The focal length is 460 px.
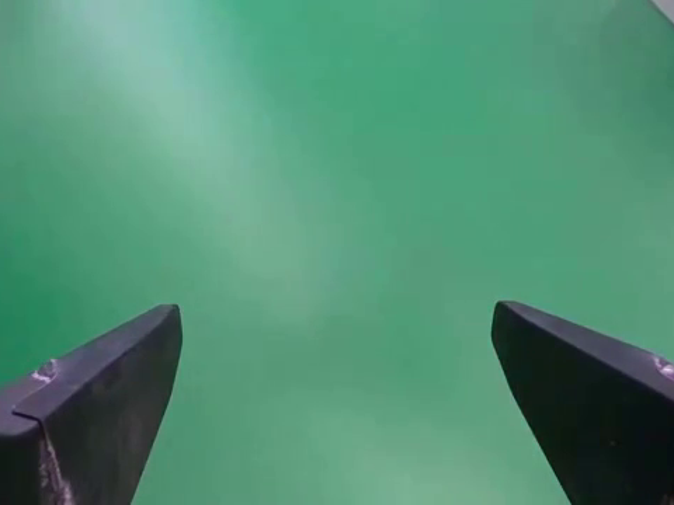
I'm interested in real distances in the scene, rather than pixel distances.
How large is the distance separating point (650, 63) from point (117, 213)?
349 millimetres

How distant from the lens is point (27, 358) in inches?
11.10

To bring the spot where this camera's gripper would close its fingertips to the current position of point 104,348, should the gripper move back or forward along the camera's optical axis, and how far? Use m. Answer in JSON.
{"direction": "back", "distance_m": 0.033}

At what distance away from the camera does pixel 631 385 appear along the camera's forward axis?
71 millimetres

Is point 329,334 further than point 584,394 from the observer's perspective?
Yes

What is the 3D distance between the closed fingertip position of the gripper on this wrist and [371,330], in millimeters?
167

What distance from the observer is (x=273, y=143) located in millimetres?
294

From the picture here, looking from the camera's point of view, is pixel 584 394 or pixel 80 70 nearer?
pixel 584 394

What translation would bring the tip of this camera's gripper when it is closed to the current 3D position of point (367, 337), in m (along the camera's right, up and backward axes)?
(0.015, -0.032, -0.163)

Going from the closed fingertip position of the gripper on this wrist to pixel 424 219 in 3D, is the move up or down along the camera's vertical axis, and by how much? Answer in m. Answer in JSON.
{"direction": "up", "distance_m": 0.039}

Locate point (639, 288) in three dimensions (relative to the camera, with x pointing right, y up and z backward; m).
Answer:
(0.172, -0.020, -0.269)

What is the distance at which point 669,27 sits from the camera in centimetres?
29.0

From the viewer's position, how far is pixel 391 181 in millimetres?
286

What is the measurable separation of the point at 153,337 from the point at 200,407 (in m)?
0.206

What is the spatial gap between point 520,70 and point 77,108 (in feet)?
0.975

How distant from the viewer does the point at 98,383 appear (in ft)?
0.225

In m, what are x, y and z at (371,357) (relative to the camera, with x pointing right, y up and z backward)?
(0.020, -0.062, -0.271)

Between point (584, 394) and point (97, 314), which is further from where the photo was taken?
point (97, 314)

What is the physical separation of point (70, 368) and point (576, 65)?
32.1cm

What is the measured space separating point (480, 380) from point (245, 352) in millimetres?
140

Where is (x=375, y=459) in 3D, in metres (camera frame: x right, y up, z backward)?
(0.022, -0.119, -0.263)

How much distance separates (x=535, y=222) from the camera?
27.7 cm

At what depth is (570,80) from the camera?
0.289 meters

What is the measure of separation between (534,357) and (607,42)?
0.279 metres

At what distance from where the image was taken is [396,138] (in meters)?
0.290
